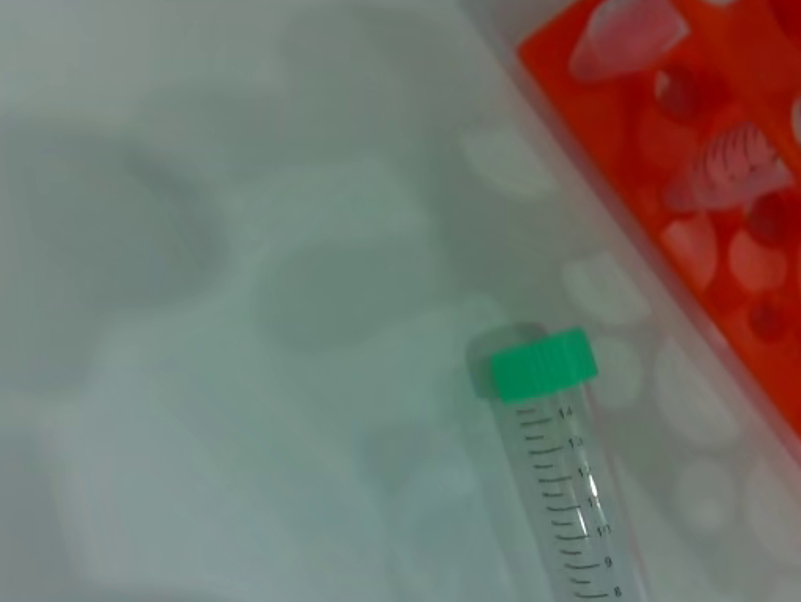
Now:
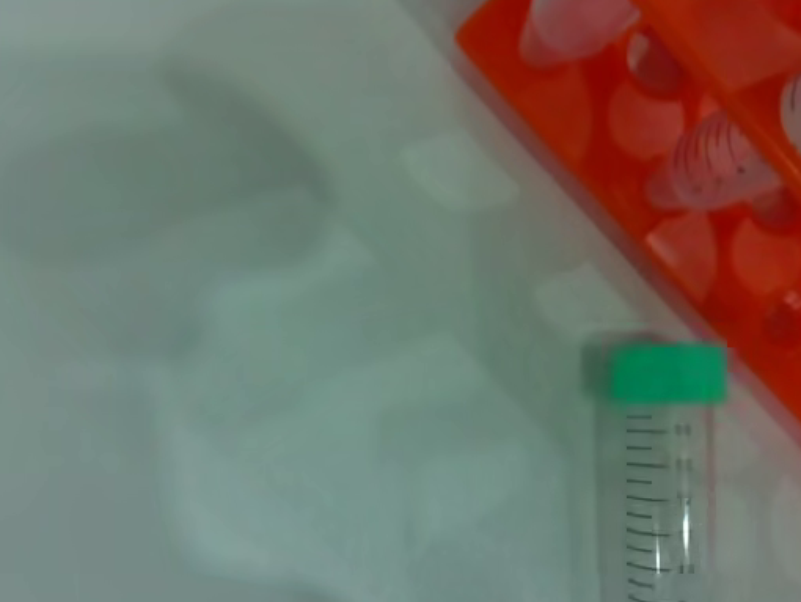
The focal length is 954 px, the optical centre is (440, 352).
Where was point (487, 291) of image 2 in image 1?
[525, 266]
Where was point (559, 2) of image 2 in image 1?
[614, 23]
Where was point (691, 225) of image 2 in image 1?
[698, 228]
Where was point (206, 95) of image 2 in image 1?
[309, 72]
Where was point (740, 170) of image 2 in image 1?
[752, 169]
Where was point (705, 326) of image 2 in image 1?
[702, 319]
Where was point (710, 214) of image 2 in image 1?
[714, 219]
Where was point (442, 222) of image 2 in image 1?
[492, 203]
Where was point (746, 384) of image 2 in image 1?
[733, 373]
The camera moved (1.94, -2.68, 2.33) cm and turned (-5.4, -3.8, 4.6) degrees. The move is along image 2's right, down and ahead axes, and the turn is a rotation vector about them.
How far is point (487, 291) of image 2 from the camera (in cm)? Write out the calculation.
Same point in image 1: (525, 266)
Lens distortion: small
With the camera's turn undone = (525, 266) rotated by (5.4, 3.8, -4.6) degrees = (580, 164)
Parallax in y = 164 - 291 = -127 px
Pixels from centre = 164 - 352 = -188 px
Depth = (focal length * move down - pixels from centre * move ahead) / parallax = (954 * (-2.68) - (-188) * 2.33) / (-127) = (-2556.72 - (-438.04)) / (-127) = -2118.68 / (-127) = 16.7 cm
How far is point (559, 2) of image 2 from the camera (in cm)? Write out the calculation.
Same point in image 1: (614, 23)
Lens distortion: small
With the camera's turn undone = (614, 23) rotated by (5.4, 3.8, -4.6) degrees = (656, -103)
Parallax in y = -103 - 2 = -105 px
Pixels from centre = -103 - 352 = -455 px
Depth = (focal length * move down - pixels from centre * move ahead) / parallax = (954 * (-2.68) - (-455) * 2.33) / (-105) = (-2556.72 - (-1060.15)) / (-105) = -1496.57 / (-105) = 14.3 cm
